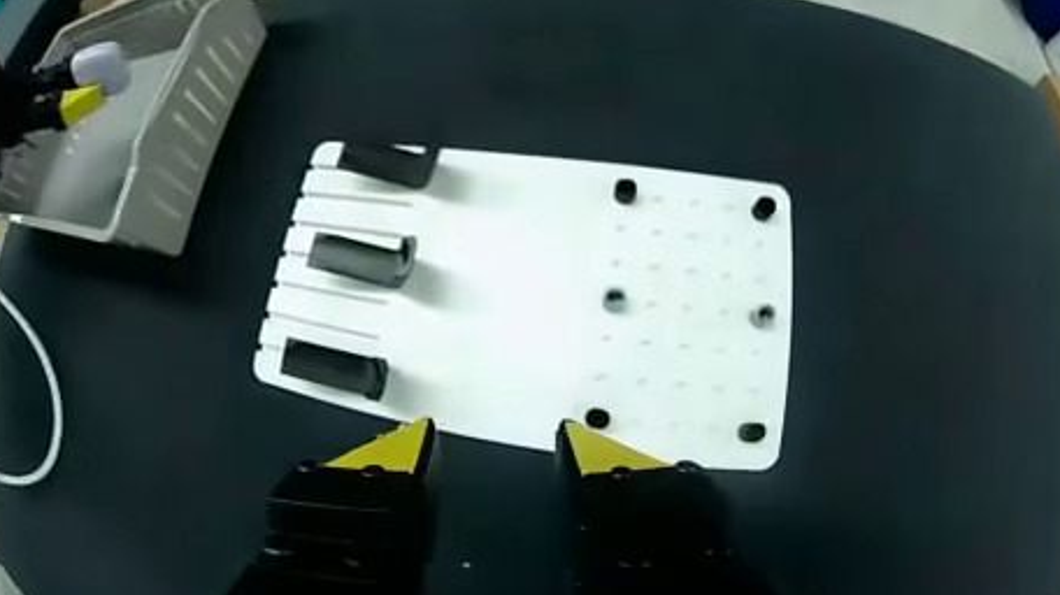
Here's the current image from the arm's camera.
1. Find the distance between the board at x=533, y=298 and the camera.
It's roughly 25.5 centimeters from the lens.
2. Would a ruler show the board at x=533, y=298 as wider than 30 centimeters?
Nope.
